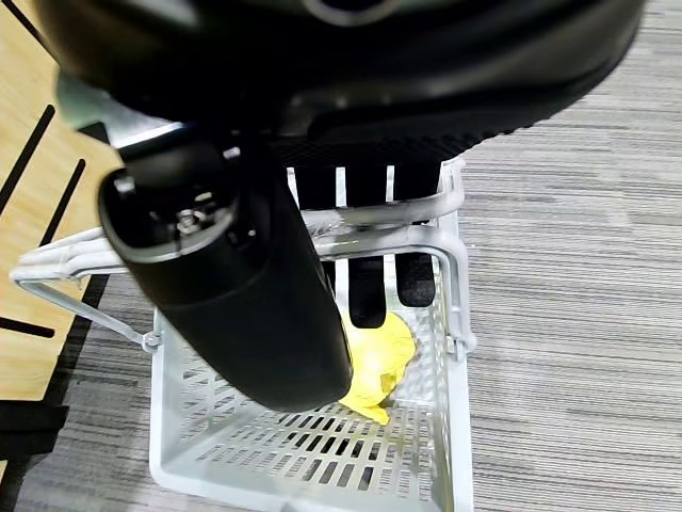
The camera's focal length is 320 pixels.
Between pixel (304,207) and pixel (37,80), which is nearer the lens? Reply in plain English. I'd say pixel (304,207).
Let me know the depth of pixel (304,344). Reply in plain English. Pixel (304,344) sits about 7.8 cm away.
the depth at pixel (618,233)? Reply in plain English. I'd estimate 65.7 cm.
